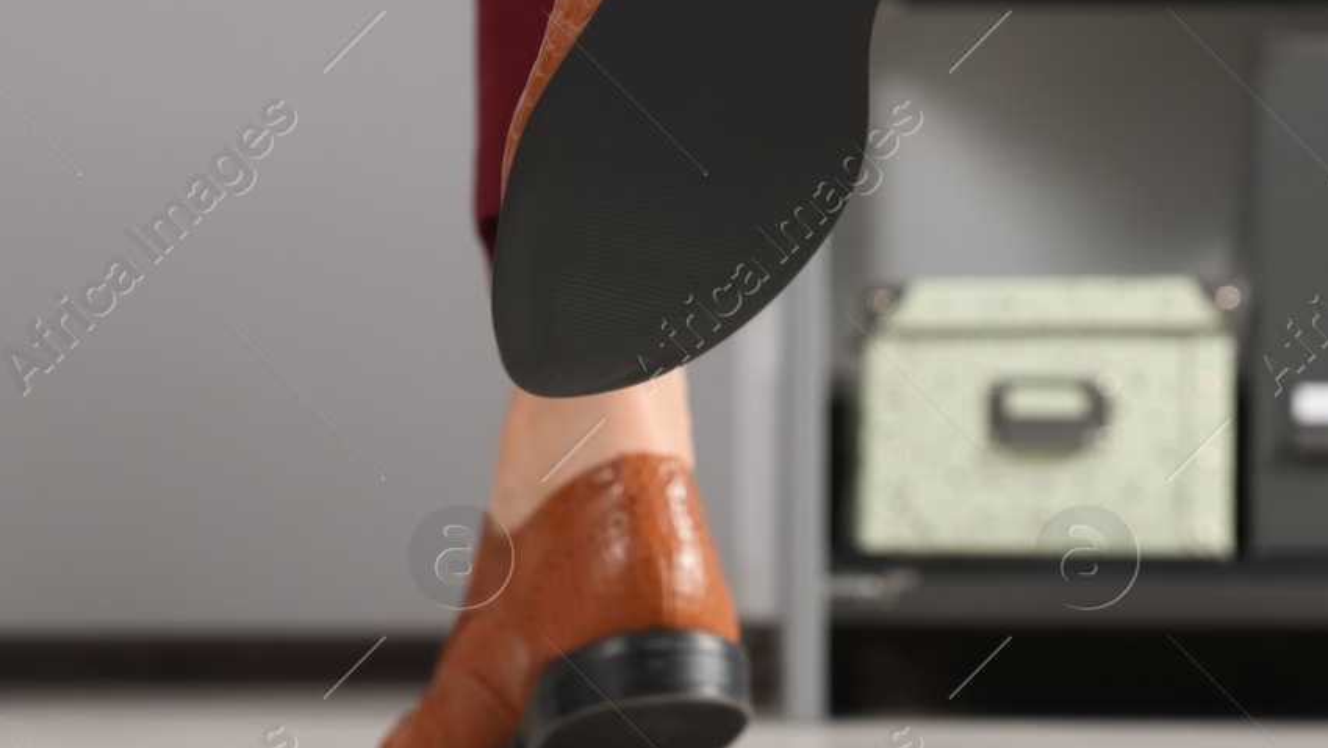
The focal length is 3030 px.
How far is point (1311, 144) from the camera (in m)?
1.749
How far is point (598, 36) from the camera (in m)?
1.016
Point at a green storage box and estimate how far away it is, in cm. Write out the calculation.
Position in the image: (1045, 417)
Edges: (865, 427), (1231, 407)
Size in pixels = √((1231 - 865)² + (427 - 407)²) = 367 px
True size ≈ 21.2 cm
Distance = focal length · true size / size in pixels = 3030 · 21.2 / 367 = 175.0 cm
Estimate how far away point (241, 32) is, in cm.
200.0
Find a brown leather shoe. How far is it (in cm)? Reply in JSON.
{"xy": [577, 661], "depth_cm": 116.2}
